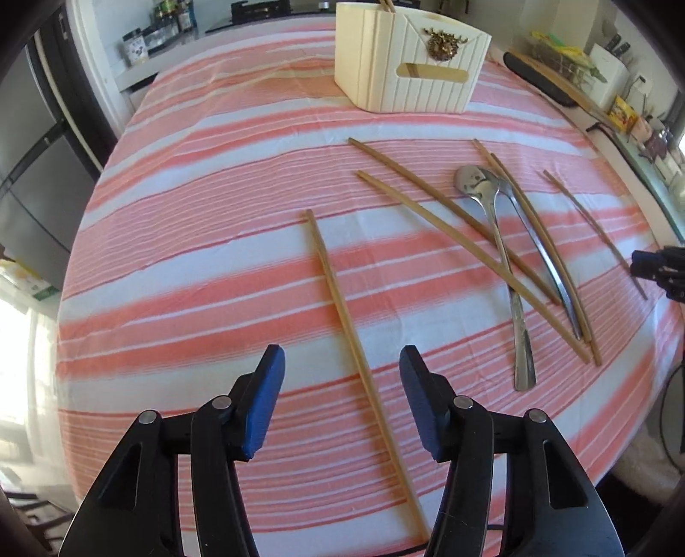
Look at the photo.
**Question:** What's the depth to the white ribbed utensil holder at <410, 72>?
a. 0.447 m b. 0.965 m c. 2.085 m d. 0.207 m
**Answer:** d.

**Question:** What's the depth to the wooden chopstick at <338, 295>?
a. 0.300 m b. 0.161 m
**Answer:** b.

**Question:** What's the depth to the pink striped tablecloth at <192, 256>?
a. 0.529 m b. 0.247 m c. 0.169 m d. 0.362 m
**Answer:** c.

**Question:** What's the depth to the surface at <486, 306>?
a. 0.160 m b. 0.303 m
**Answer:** a.

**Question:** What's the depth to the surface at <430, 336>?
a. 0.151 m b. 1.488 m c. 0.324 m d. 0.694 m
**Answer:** a.

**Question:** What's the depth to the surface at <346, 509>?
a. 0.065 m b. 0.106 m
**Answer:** b.

